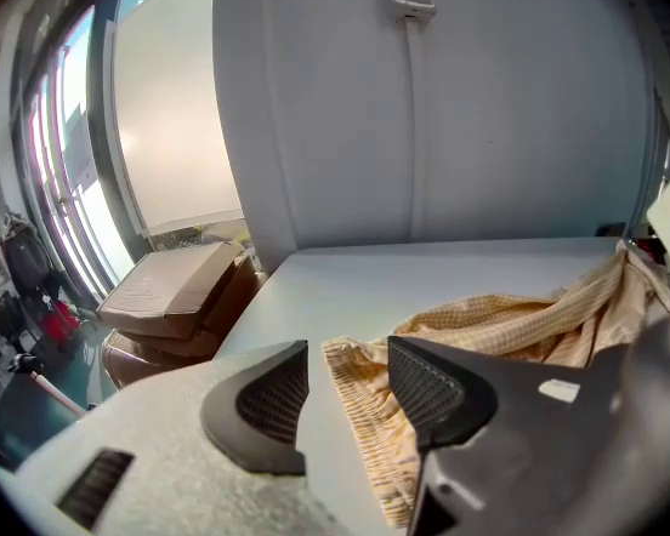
The z-distance from the camera to the spot at x=236, y=204 is 0.651 m.
A string stretched from the spot at x=311, y=201 to the spot at x=478, y=264 would measure 0.337 m.
Looking at the spot at x=492, y=224 and the spot at x=439, y=302, the one further back is the spot at x=492, y=224.
Looking through the camera, the spot at x=478, y=264 is about 0.271 m away.
The camera depth at the spot at x=342, y=97 is 0.245 m.
A straight line from the spot at x=342, y=97 to the spot at x=389, y=329 would be 0.377 m long.
